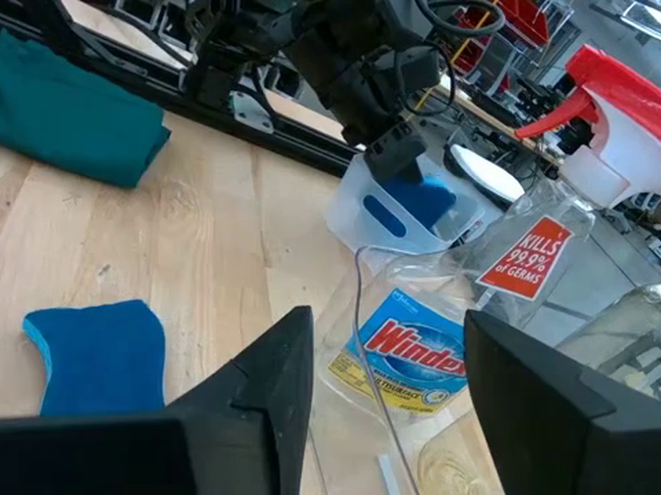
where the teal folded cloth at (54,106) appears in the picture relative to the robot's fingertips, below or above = above
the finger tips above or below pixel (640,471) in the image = above
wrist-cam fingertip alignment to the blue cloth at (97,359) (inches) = 5.9 to the left, 3.4 down
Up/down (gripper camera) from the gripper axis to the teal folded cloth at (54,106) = up
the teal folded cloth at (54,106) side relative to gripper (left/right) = left
